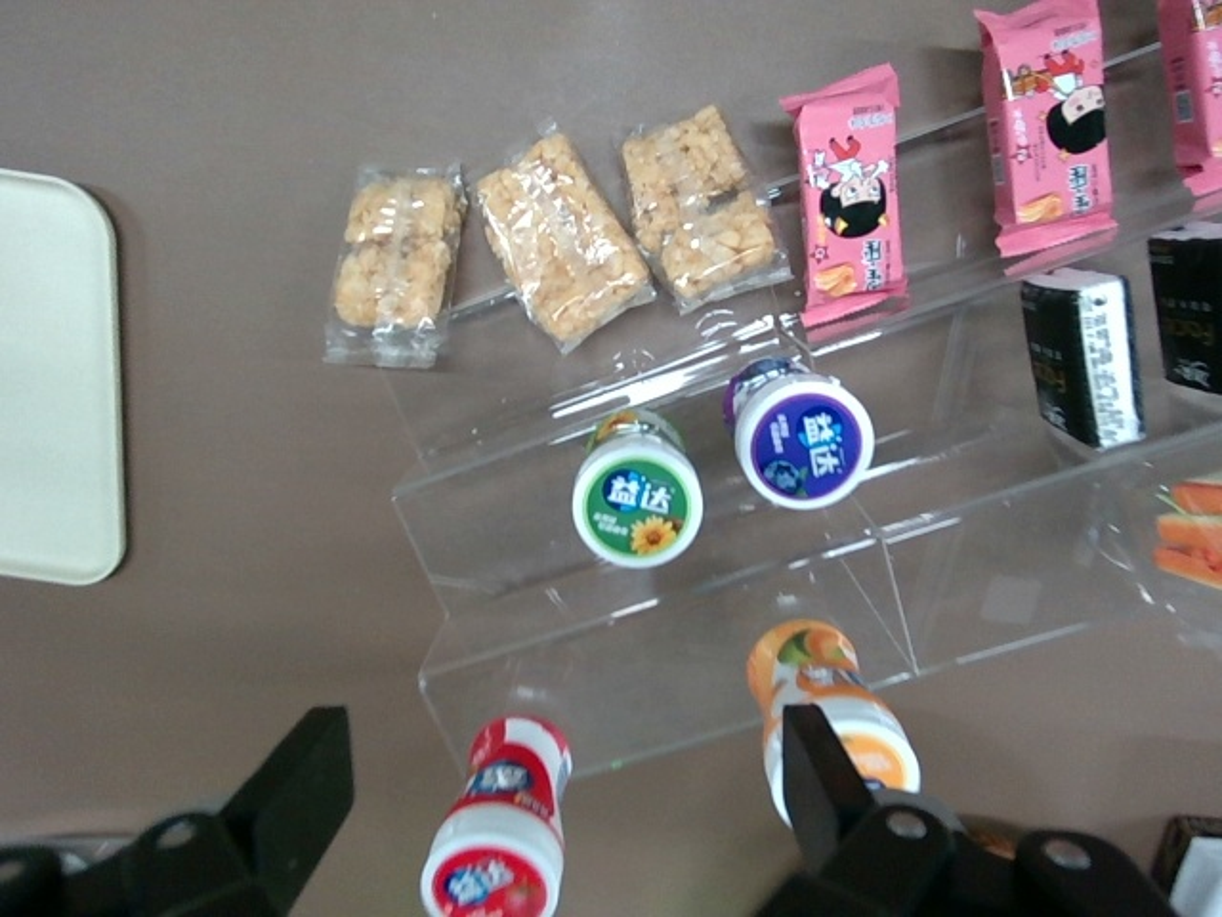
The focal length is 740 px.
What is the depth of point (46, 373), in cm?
47.3
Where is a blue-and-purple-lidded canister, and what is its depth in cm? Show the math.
Position in the image: (804, 434)
Edge pixels: (740, 460), (858, 401)
Size in pixels = √((858 − 740)² + (460 − 401)²) = 132 px
Real size ≈ 5.2 cm
Distance from the camera = focal length × real size / size in pixels = 740 × 5.2 / 132 = 29.2 cm
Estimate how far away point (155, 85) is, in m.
0.430
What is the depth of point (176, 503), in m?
0.495
